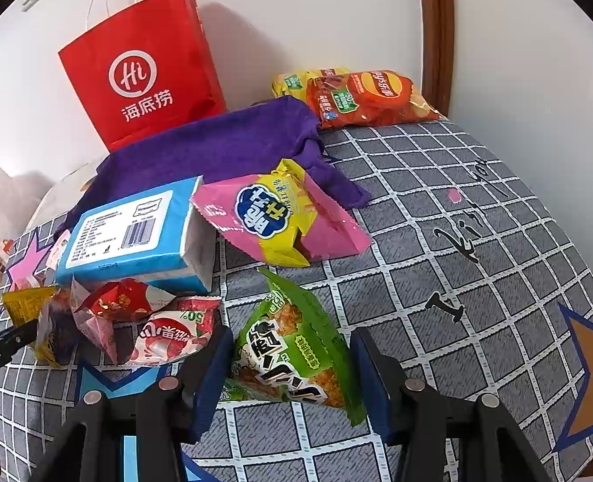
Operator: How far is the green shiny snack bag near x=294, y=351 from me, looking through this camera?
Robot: 9.0 cm
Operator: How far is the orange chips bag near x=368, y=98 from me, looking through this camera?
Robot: 33.7 cm
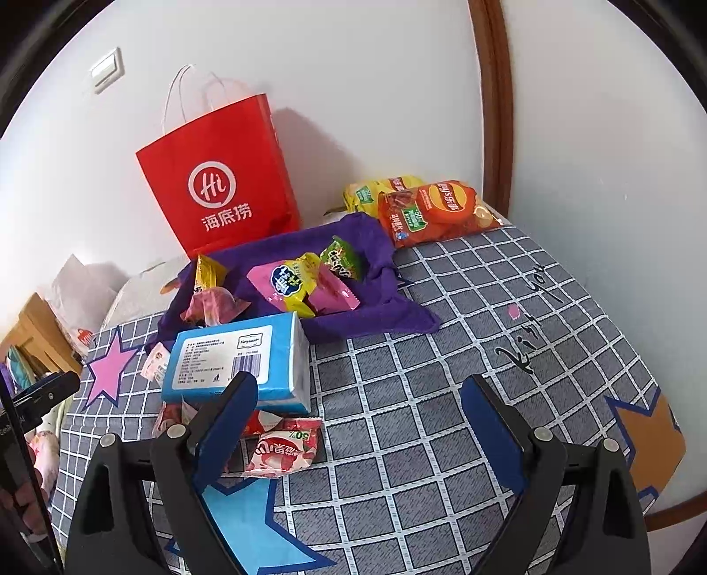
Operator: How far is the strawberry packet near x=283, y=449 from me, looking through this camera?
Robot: 20.4 cm
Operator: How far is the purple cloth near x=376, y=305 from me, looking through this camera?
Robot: 28.7 cm
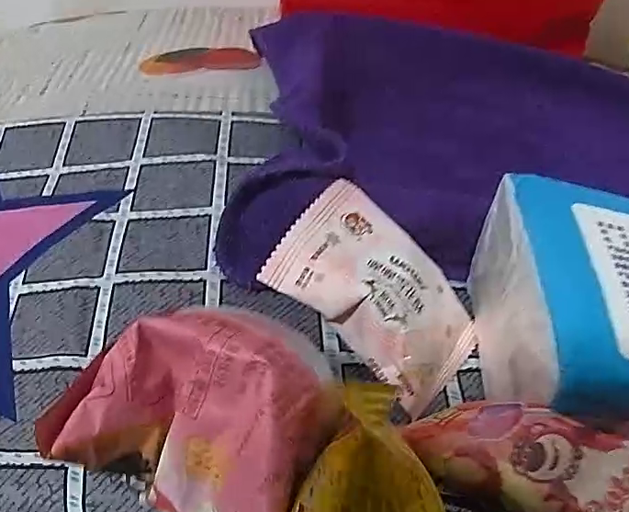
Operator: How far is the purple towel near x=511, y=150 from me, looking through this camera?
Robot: 30.6 cm
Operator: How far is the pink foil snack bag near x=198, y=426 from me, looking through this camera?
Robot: 11.6 cm
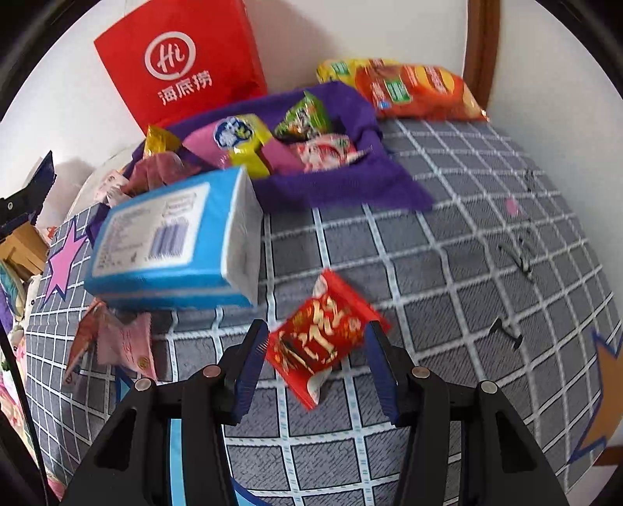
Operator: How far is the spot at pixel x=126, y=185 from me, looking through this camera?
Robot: 18.6 cm
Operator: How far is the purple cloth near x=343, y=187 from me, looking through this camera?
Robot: 18.0 cm
